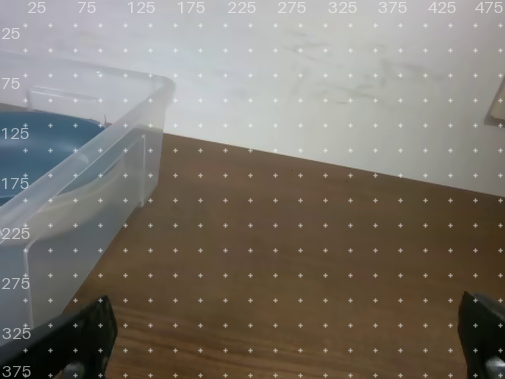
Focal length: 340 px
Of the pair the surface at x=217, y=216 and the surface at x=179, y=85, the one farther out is the surface at x=179, y=85.
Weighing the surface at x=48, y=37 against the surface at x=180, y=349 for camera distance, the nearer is the surface at x=180, y=349.
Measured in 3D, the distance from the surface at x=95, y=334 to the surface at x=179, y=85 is 0.557 m.
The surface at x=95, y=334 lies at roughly 0.091 m from the camera.
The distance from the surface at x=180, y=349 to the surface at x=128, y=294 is 0.074 m.
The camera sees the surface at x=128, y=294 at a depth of 0.309 m.
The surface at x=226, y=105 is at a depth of 0.603 m.
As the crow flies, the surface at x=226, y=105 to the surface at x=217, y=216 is 0.249 m.
